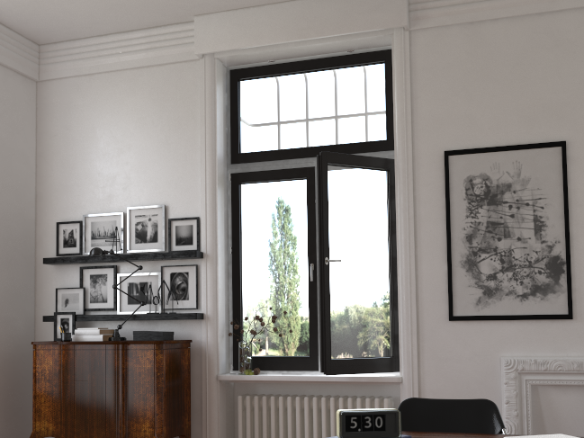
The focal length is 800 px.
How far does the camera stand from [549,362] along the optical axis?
589 cm

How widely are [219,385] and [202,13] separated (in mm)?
3184

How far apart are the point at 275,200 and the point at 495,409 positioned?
9.90 feet

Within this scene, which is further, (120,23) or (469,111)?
(120,23)

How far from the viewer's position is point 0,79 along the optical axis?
7.02m

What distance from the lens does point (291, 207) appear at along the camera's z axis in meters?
6.96

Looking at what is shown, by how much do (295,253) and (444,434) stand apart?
3.09 meters

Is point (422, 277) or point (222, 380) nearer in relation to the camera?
point (422, 277)

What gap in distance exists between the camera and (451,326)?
6174 mm

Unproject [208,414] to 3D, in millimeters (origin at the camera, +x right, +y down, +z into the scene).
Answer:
(-706, 1648, 6621)

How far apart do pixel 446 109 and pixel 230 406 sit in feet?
10.1

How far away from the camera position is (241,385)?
23.0ft

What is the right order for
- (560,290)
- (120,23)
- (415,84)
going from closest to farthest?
(560,290) < (415,84) < (120,23)

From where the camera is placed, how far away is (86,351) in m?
6.28

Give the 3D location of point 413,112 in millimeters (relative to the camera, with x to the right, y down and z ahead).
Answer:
(960, -838, 6474)

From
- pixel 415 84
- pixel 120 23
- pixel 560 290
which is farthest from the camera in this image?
pixel 120 23

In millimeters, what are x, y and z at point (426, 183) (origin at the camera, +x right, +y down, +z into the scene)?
(1050, -278, 6373)

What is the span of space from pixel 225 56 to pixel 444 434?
413cm

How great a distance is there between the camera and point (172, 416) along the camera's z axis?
6259mm

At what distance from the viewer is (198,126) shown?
700cm

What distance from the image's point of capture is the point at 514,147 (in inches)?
244

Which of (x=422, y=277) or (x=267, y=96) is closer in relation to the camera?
(x=422, y=277)

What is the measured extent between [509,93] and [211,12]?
257cm
